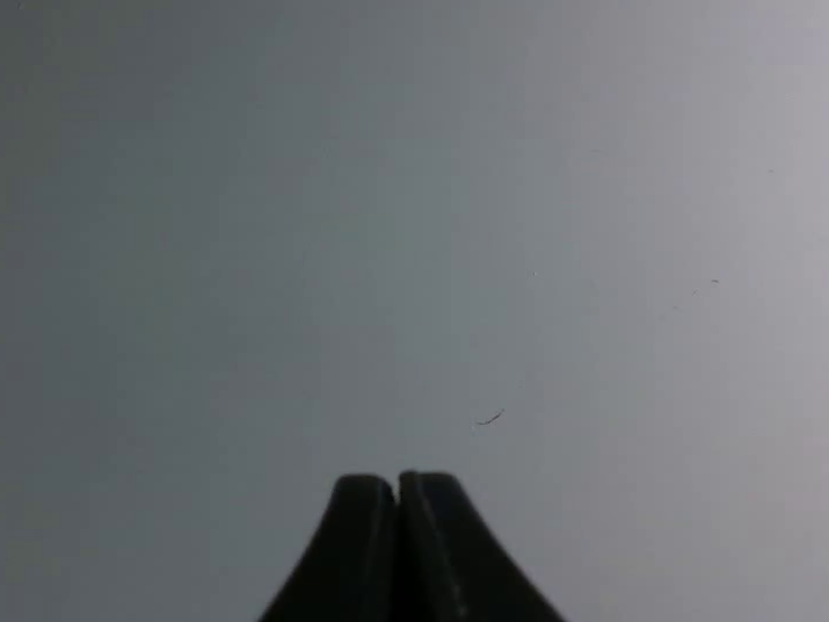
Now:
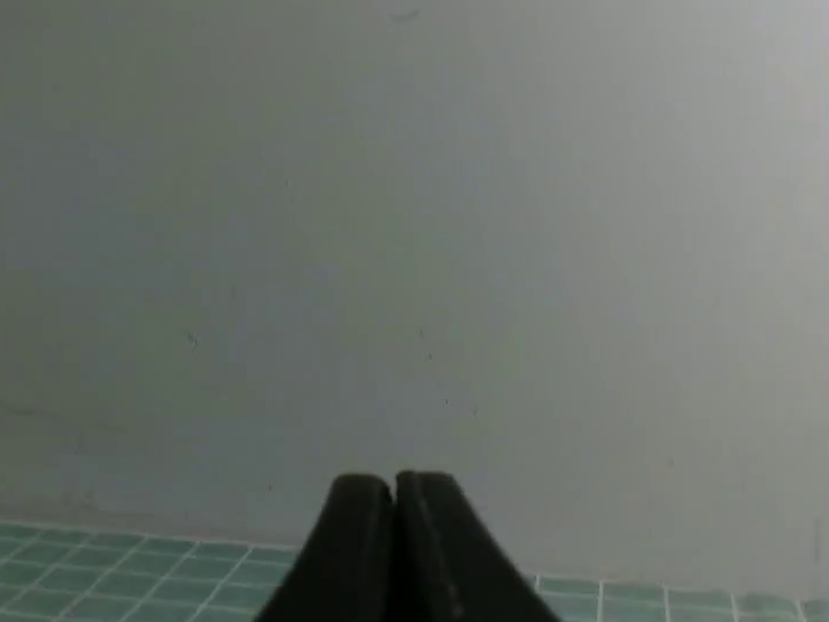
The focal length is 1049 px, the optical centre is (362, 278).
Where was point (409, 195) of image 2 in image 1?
hidden
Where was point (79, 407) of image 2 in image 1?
out of view
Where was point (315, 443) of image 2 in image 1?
out of view
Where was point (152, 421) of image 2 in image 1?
out of view
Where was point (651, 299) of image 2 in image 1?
out of view
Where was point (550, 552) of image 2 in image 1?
out of view
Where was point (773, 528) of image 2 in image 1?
out of view
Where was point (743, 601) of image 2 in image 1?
out of view
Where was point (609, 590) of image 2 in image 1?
out of view
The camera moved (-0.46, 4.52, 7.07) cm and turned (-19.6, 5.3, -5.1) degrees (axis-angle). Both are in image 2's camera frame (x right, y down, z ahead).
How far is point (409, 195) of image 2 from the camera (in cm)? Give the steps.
In image 1: hidden, so can't triangulate
Depth by eye ≈ 80.0 cm
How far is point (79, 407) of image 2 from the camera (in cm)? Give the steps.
In image 1: out of view, so can't triangulate
Depth by eye ≈ 91.8 cm
